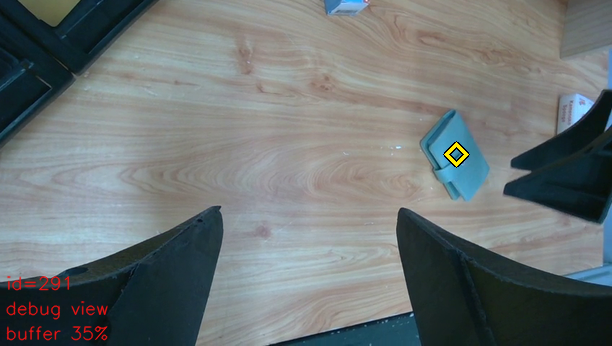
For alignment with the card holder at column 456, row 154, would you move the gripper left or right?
right
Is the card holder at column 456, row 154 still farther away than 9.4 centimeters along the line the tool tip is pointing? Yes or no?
yes
